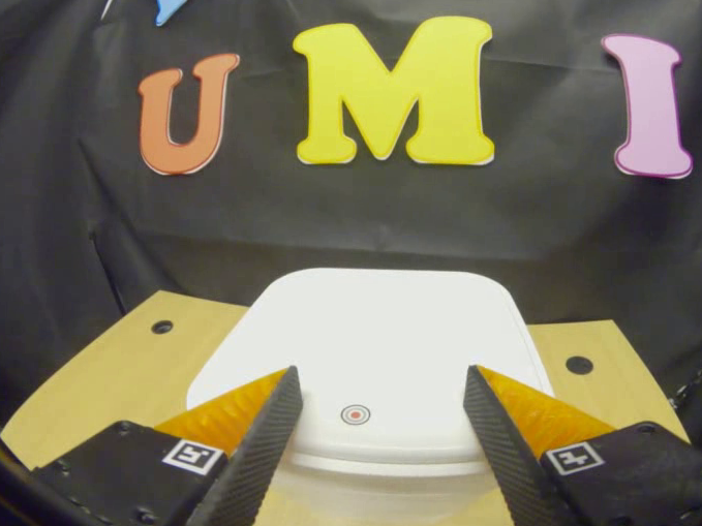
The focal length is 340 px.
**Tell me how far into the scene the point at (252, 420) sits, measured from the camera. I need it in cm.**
About 10.8 centimetres.

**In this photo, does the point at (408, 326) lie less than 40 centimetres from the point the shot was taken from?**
Yes.

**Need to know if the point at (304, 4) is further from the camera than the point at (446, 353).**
Yes.

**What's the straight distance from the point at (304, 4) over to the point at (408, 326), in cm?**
About 66.8 centimetres.

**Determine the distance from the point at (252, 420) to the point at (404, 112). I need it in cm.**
About 54.4 centimetres.

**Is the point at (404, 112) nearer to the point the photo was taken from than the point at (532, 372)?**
No.

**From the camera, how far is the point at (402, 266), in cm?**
About 62.9 centimetres.

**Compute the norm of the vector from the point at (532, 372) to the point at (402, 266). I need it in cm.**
About 47.3 centimetres.

